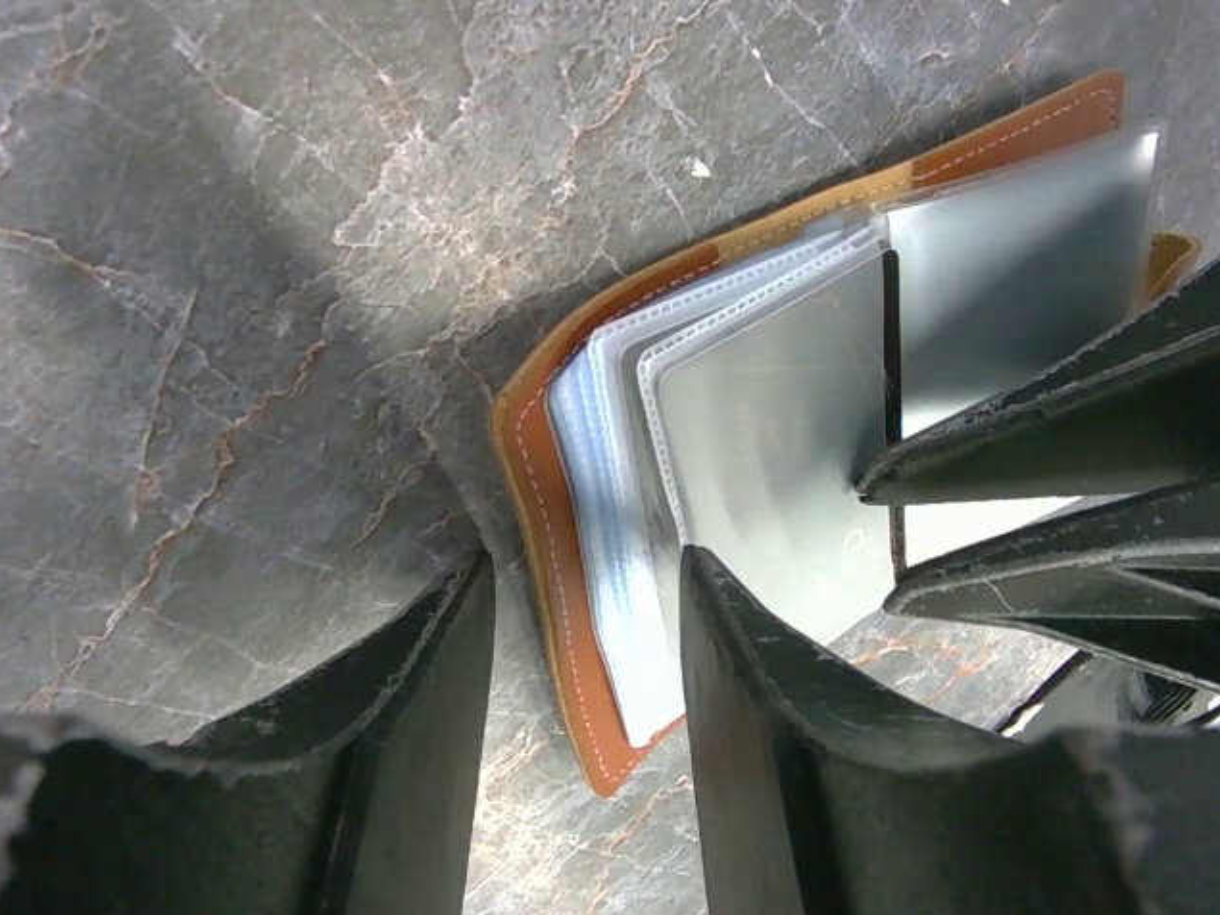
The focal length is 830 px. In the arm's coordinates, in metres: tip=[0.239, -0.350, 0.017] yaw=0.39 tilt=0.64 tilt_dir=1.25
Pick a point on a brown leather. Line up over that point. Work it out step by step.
Brown leather: at (1069, 116)
Going straight down, the gripper lands at: (580, 564)
Gap right in the picture ≈ 0.115 m
Gap up in the picture ≈ 0.075 m
Picture right, in the arm's axes = (cos(yaw), sin(yaw)) = (cos(0.39), sin(0.39)) = (0.925, 0.380)
Picture up, in the arm's axes = (-sin(yaw), cos(yaw)) = (-0.380, 0.925)
Move = gap right × picture right + gap up × picture up = 0.115 × (0.925, 0.380) + 0.075 × (-0.380, 0.925) = (0.078, 0.113) m
Goal = tip + move = (0.239, -0.350) + (0.078, 0.113) = (0.317, -0.237) m
Length of the move = √(0.078² + 0.113²) = 0.137 m
Lined up to begin with (within 0.02 m)? 0.137 ≥ 0.02, so no
